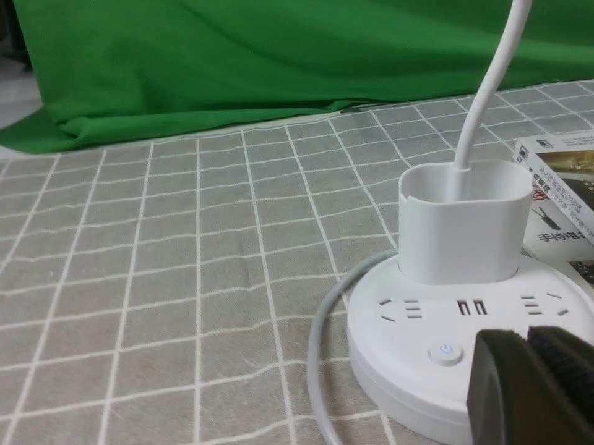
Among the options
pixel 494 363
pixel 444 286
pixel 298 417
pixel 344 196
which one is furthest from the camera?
pixel 344 196

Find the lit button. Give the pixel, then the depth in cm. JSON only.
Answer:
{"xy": [445, 352], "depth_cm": 26.6}

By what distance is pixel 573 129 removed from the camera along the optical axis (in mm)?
514

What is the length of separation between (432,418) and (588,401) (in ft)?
0.576

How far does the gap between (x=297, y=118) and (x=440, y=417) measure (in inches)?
16.21

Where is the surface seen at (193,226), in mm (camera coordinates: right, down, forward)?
(-81, 3, 440)

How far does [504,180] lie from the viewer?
309 mm

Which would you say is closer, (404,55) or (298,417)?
(298,417)

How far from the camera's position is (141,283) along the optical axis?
384mm

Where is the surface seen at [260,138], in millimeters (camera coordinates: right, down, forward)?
(-37, -86, 571)

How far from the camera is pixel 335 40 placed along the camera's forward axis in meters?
0.576

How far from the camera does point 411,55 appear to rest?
23.04 inches

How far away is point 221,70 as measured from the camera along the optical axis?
59.9 cm

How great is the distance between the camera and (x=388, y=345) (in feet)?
0.905

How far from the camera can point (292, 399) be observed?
11.26 inches

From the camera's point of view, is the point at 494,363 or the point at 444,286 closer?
the point at 494,363

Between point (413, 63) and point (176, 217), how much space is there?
307 millimetres

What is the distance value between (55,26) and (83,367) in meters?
0.391
